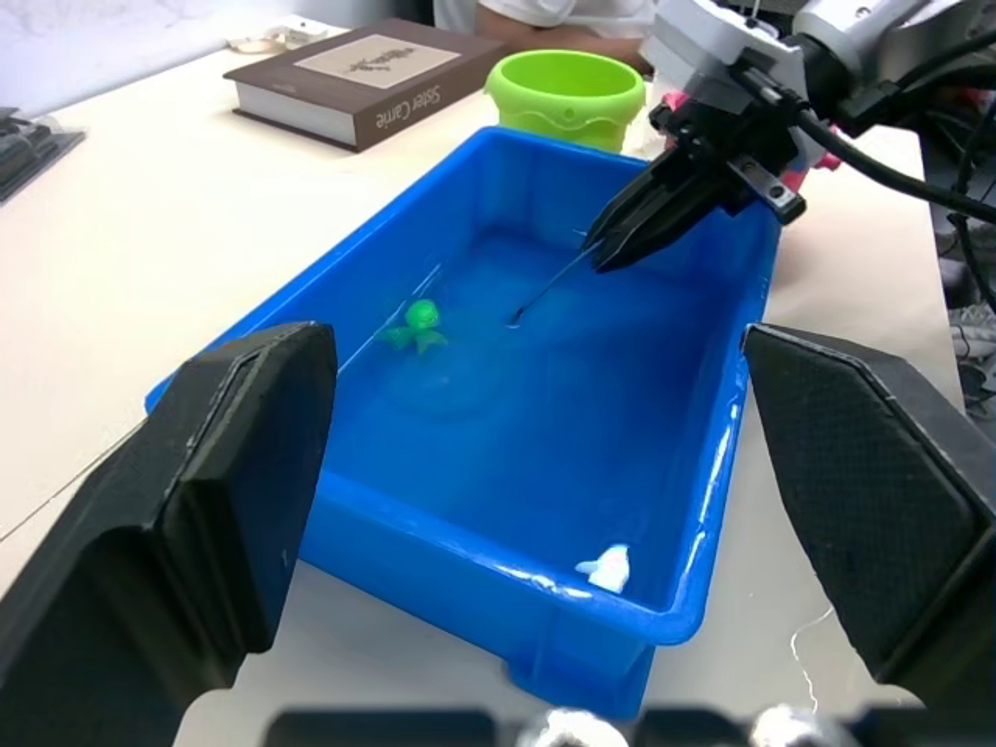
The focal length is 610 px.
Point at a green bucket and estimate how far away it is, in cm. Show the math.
Location: (548, 101)
Edges: (489, 76), (639, 111)
Span in pixels = √((639 - 489)² + (111 - 76)²) = 154 px
Physical span ≈ 10.4 cm
Distance from the camera = focal length · physical span / span in pixels = 610 · 10.4 / 154 = 41.2 cm
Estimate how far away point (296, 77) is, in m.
0.58
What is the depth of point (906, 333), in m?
0.37
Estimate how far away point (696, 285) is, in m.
0.35
